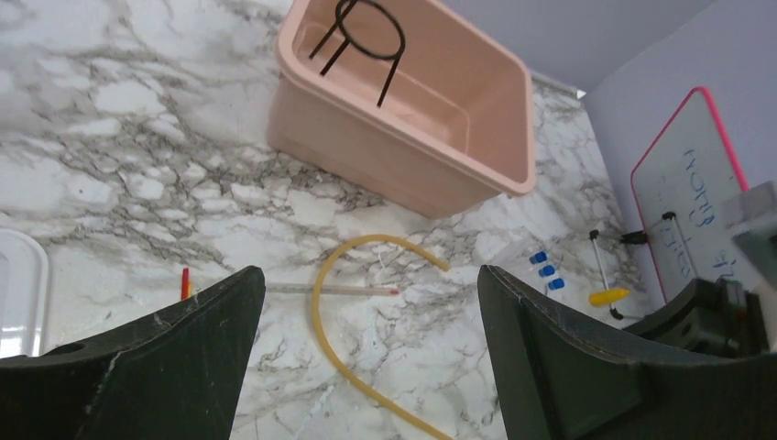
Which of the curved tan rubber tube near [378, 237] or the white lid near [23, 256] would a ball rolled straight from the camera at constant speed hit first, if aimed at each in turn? the white lid
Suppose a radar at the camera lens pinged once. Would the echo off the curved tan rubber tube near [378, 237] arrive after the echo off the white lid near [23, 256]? yes
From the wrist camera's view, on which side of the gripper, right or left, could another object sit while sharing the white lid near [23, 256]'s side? left
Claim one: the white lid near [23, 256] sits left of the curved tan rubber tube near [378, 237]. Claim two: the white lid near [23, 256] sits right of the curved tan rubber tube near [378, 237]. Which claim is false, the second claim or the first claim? the second claim
